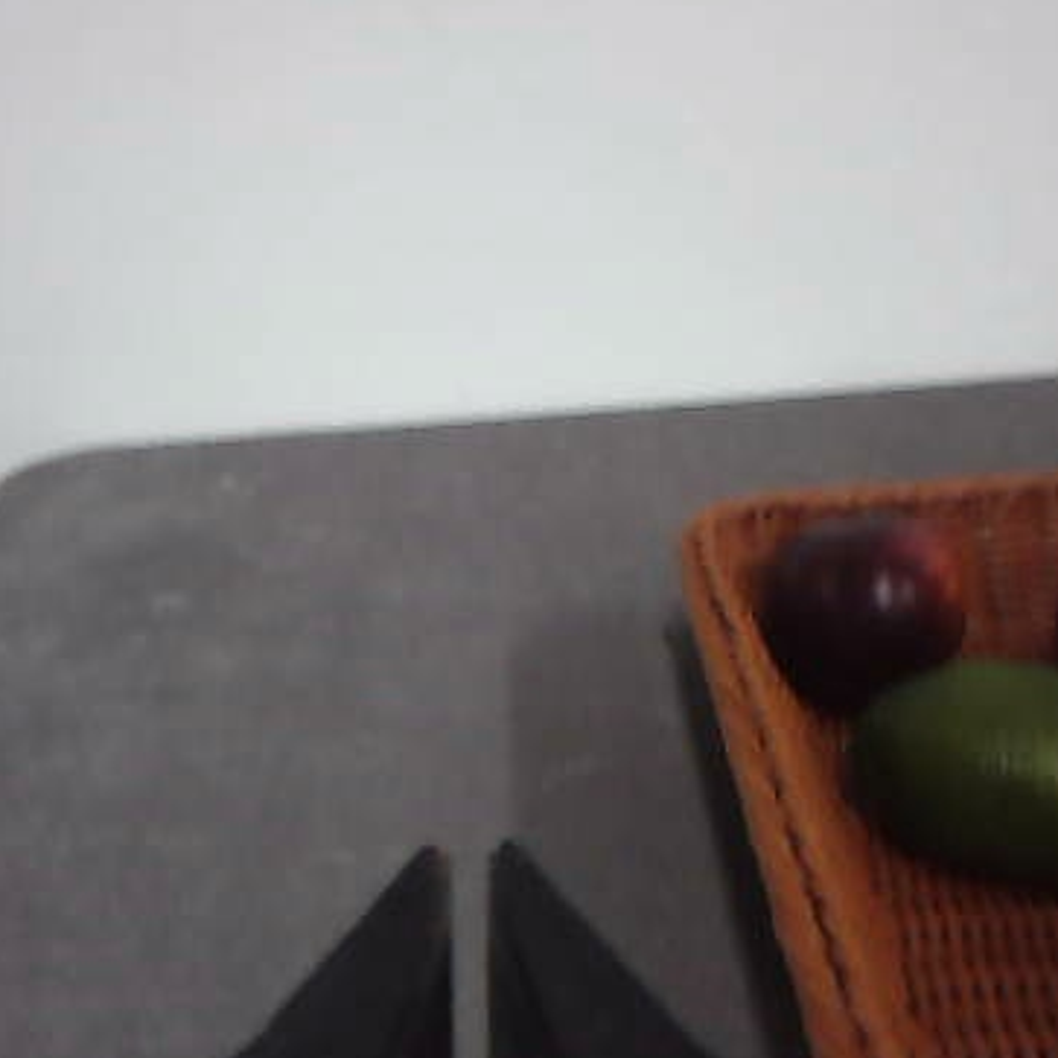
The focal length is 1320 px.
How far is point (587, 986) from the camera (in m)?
0.094
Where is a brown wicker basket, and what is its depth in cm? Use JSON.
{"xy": [995, 1047], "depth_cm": 29.5}
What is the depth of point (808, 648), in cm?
41.0
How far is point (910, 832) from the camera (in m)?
0.340
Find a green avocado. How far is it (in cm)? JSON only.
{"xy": [1021, 770], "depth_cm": 31.7}
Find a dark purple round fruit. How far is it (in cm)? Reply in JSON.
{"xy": [861, 596], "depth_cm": 39.7}
